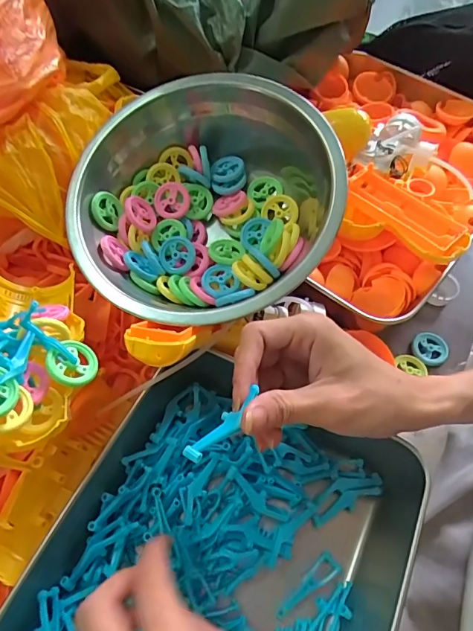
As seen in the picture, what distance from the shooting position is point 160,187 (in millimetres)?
350

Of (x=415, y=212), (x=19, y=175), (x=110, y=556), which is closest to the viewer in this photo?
(x=110, y=556)

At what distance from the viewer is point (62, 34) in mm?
436

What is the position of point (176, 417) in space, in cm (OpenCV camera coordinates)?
(-4.5, 7.7, 32.5)

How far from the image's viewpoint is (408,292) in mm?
347

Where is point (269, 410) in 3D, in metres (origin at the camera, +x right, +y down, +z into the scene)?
(0.018, 0.050, 0.229)

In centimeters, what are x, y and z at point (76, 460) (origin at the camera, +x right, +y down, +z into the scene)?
(-11.4, 10.4, 30.7)

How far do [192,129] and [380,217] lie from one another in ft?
0.570

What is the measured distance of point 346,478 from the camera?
12.26 inches

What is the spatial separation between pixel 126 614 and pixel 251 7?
455 millimetres

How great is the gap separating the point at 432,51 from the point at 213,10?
0.809ft

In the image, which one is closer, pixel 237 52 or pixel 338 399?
pixel 338 399

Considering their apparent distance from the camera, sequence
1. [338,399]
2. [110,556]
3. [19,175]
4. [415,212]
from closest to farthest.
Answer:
[338,399], [110,556], [19,175], [415,212]

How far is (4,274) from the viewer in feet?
1.149

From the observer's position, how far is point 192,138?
0.373 m

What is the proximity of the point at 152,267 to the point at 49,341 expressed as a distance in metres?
0.105

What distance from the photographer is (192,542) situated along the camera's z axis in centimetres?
28.4

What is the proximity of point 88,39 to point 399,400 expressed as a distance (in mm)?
432

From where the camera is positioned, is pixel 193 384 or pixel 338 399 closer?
pixel 338 399

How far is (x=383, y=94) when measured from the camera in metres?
0.472

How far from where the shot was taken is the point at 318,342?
0.250 m

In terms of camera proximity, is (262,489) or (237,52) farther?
(237,52)

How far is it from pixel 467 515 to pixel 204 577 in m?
0.255
